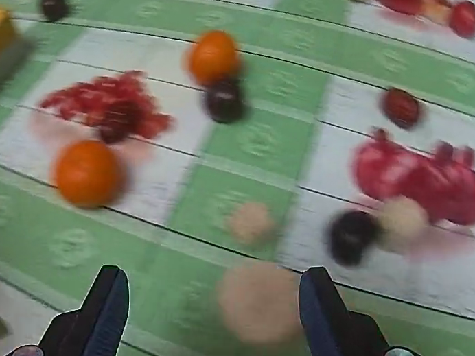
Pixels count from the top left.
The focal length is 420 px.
Suppose I rotate this shot 90° clockwise to make it portrait. Will the beige chunk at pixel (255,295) sit higher or lower in the frame than the dark round fruit at pixel (355,230)?
A. higher
B. lower

A

Would pushing the beige chunk away from the orange at pixel (88,171) send it rightward in this image?
A. yes
B. no

A

In a coordinate system for this image where y increases upward, would the beige chunk get a lower y value than the orange at pixel (88,171)?
A. yes
B. no

A

Suppose the camera faces due south. Is the dark round fruit at pixel (355,230) on the west or east side of the orange at pixel (88,171)?
A. east
B. west

B

